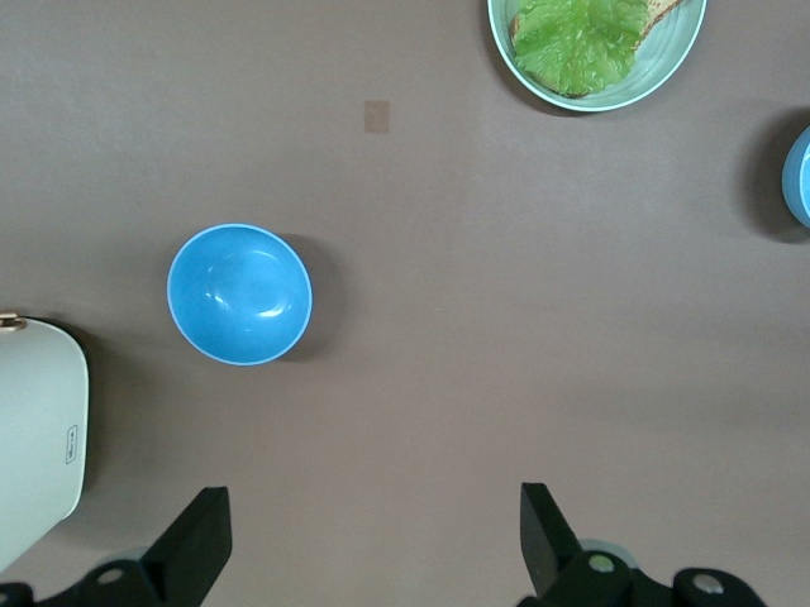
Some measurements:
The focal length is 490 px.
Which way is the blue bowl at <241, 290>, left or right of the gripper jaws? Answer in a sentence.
Horizontally, the blue bowl at <241, 290> is offset from the gripper to the left.
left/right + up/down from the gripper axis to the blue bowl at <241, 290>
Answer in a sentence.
The sideways and vertical offset from the gripper's axis to the blue bowl at <241, 290> is 16.2 centimeters left and 5.2 centimeters up.
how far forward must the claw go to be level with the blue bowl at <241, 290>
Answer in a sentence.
The axial distance from the jaws to the blue bowl at <241, 290> is 34.3 centimeters.
